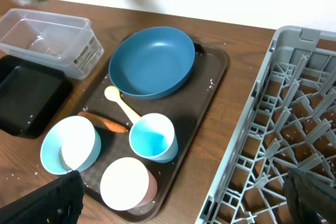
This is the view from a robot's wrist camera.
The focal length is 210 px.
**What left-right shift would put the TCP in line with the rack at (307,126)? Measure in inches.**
Around 9.0in to the right.

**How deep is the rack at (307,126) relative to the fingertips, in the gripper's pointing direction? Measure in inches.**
Around 9.9in to go.

